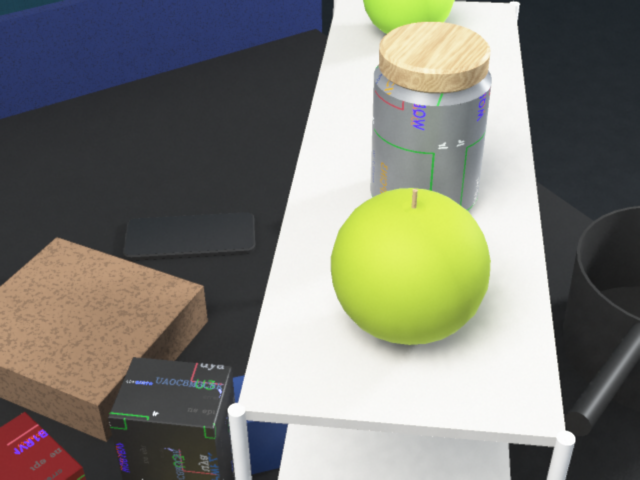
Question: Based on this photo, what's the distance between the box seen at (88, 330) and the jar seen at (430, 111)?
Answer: Just about 53.7 cm.

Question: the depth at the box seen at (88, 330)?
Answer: Maybe 92.0 cm.

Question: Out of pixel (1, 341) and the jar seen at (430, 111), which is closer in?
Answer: I'd say the jar seen at (430, 111).

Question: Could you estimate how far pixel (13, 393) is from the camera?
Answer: About 90.3 cm.

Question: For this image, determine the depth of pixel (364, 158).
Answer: It's about 61.5 cm away.

